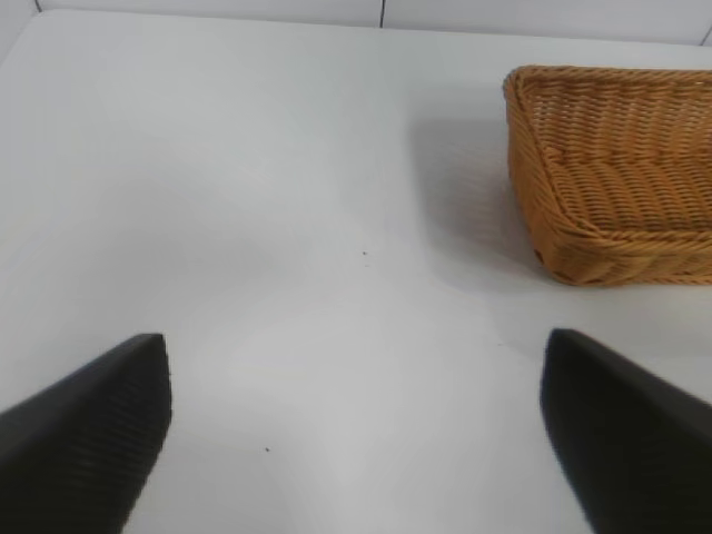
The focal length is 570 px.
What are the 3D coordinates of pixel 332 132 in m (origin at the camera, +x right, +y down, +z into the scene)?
(-0.029, -0.113, 0.543)

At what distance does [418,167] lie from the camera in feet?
1.711

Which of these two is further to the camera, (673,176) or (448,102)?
(448,102)

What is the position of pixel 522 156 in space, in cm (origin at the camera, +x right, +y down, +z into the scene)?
(11.8, -7.1, 42.7)

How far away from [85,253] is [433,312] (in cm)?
26.3

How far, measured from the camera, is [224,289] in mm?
418

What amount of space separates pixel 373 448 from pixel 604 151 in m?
0.343

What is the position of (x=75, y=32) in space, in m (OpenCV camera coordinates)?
(-0.303, -0.231, 0.610)

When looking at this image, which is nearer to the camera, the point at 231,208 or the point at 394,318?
the point at 394,318

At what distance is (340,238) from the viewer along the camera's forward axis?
0.459 metres

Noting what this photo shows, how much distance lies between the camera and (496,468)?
0.349 metres

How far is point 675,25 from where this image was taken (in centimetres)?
68.0

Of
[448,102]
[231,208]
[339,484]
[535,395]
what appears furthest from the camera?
[448,102]

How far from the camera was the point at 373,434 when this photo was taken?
1.171ft

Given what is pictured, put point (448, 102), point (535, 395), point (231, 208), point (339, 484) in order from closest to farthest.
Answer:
point (339, 484)
point (535, 395)
point (231, 208)
point (448, 102)

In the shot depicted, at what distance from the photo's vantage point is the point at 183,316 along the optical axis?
0.401 metres

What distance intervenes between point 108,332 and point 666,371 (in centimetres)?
38.2

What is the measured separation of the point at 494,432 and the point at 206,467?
6.95 inches

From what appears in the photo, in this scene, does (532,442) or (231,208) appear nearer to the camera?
(532,442)

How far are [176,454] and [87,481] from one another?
275mm

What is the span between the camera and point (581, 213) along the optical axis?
0.474 meters

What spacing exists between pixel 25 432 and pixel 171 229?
39.1 centimetres

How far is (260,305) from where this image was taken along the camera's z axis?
41.2cm
